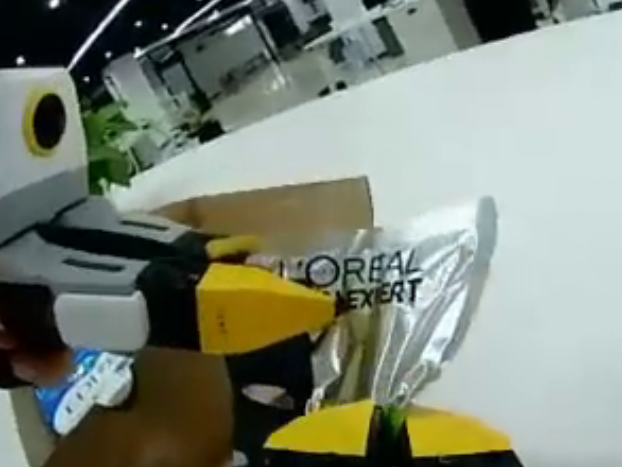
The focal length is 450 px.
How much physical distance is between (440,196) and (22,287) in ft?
1.118

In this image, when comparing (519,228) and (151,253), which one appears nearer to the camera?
(151,253)

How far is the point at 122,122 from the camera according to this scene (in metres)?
0.935

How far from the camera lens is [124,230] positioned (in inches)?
6.96

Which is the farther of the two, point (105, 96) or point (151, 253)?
point (105, 96)

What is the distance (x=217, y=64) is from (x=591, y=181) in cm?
558.0

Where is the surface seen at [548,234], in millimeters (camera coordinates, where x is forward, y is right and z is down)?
(272, 160, 2)

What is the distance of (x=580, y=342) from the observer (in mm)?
194

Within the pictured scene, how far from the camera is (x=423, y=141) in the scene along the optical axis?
51.8 cm

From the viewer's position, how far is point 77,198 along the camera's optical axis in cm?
18.6

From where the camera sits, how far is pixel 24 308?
13.4cm

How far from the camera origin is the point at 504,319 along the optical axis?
0.237 meters

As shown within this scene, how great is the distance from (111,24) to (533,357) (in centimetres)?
611.3

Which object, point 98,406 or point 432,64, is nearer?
point 98,406

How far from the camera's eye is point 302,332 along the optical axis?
0.511 ft

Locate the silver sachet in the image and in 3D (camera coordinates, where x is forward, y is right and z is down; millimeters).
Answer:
(391, 291), at (144, 26, 19)

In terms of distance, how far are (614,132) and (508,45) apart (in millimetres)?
454

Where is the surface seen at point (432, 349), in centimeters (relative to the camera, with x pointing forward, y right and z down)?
(11.7, 3.3, 3.2)
